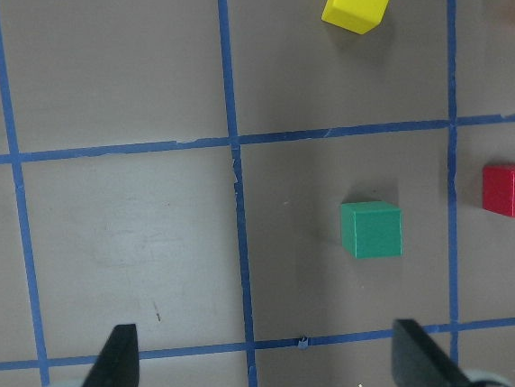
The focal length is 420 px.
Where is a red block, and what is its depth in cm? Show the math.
Pixel: (500, 175)
Opposite edges: (498, 165), (498, 213)
Apparent span = 213 - 165 = 48 px
Real span ≈ 5.1 cm
Distance = focal length × real span / apparent span = 420 × 5.1 / 48 = 44.6 cm
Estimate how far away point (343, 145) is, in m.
0.46
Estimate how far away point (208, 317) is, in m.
0.48
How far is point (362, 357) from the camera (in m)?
0.49
